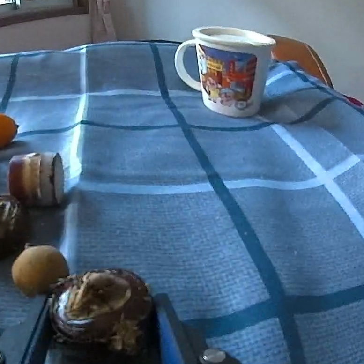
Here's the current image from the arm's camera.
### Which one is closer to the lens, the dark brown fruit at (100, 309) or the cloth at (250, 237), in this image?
the dark brown fruit

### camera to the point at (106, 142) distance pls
0.243 m

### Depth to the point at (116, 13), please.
2.299 m

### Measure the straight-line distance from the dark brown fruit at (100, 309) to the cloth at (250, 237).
0.107 m

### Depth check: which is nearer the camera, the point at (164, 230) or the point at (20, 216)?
the point at (20, 216)

